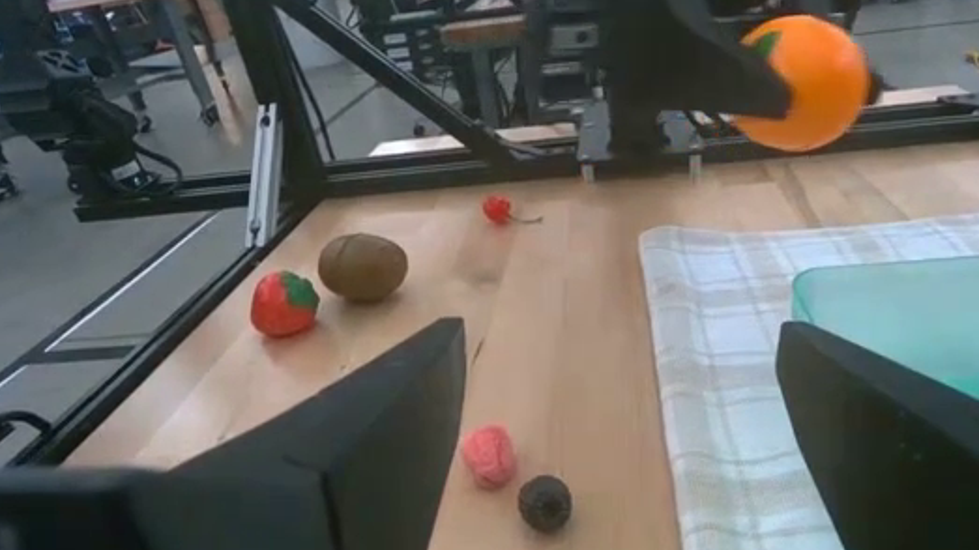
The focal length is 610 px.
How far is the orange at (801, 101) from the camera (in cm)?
24.8
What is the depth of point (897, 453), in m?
0.07
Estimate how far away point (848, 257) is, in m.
0.42
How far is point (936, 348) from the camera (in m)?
0.31
